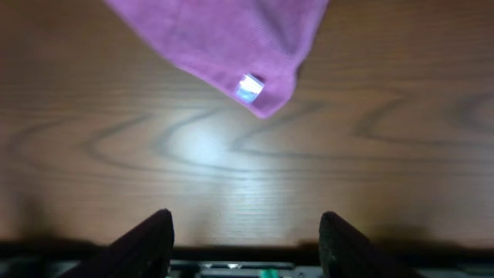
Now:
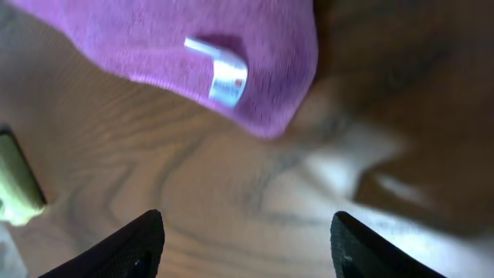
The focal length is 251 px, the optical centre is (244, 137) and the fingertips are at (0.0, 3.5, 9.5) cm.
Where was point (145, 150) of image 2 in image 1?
[165, 109]
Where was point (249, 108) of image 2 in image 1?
[257, 104]
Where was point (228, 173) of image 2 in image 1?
[229, 129]
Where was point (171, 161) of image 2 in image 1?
[188, 118]
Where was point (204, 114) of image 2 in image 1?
[226, 99]
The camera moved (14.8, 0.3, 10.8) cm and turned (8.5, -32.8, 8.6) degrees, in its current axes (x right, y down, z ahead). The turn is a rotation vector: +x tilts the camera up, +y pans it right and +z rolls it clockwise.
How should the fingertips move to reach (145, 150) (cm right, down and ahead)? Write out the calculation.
Same point in image 1: (165, 109)
Lens distortion: small
With the camera's turn undone = (165, 109) rotated by (-8.5, 32.8, -8.6) degrees = (312, 148)
Disparity in x = 312 - 145 = 167 px
Pixels from centre = 312 - 244 = 68 px
Depth = (focal length * move right - pixels from centre * move ahead) / disparity = (251 * 14.8 - 68 * 10.8) / 167 = (3714.8 - 734.4) / 167 = 2980.4 / 167 = 17.8 cm
Right of the camera = (x - centre x) * depth / focal length = (145 - 244) * 17.8 / 251 = -7.0 cm
Down from the camera = (y - centre y) * depth / focal length = (150 - 137) * 17.8 / 251 = 0.9 cm
Offset = (right, down, depth) - fingertips = (-7.0, 0.9, 17.8) - (0.0, 3.5, 9.5) = (-7.0, -2.6, 8.3) cm
Between the fingers? no
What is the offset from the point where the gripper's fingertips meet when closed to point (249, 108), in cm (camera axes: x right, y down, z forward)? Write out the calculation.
Same point in image 1: (257, 104)
Lens distortion: small
With the camera's turn undone = (257, 104) rotated by (-8.5, 32.8, -8.6) degrees = (420, 125)
Disparity in x = 420 - 249 = 171 px
Pixels from centre = 420 - 244 = 176 px
Depth = (focal length * move right - pixels from centre * move ahead) / disparity = (251 * 14.8 - 176 * 10.8) / 171 = (3714.8 - 1900.8) / 171 = 1814 / 171 = 10.6 cm
Right of the camera = (x - centre x) * depth / focal length = (249 - 244) * 10.6 / 251 = 0.2 cm
Down from the camera = (y - centre y) * depth / focal length = (108 - 137) * 10.6 / 251 = -1.2 cm
Offset = (right, down, depth) - fingertips = (0.2, -1.2, 10.6) - (0.0, 3.5, 9.5) = (0.2, -4.7, 1.1) cm
Between the fingers? no
